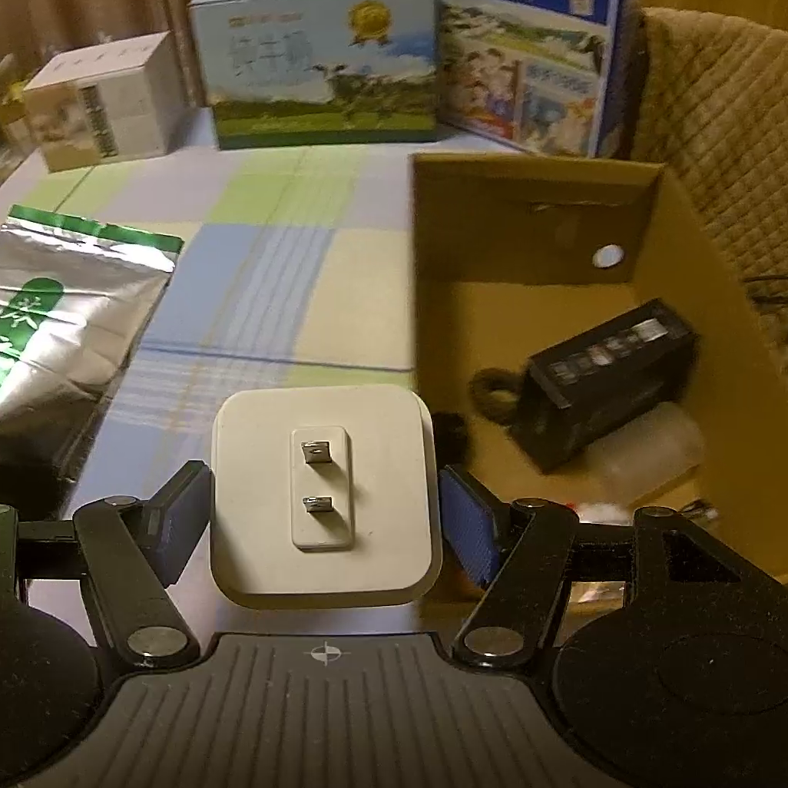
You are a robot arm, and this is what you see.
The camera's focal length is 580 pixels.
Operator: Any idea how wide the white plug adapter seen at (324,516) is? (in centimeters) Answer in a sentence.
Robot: The width across the white plug adapter seen at (324,516) works out to 5.0 cm.
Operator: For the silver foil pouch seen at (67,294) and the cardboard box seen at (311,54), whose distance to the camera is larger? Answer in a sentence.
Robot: Between the cardboard box seen at (311,54) and the silver foil pouch seen at (67,294), the one that lies farther from the camera is the cardboard box.
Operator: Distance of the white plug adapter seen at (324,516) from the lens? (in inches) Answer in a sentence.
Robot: The estimated depth of the white plug adapter seen at (324,516) from the camera is 4.8 in.
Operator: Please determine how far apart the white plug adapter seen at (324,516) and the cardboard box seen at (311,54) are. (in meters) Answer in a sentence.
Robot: The cardboard box seen at (311,54) lies at a distance from the white plug adapter seen at (324,516) of about 0.592 m.
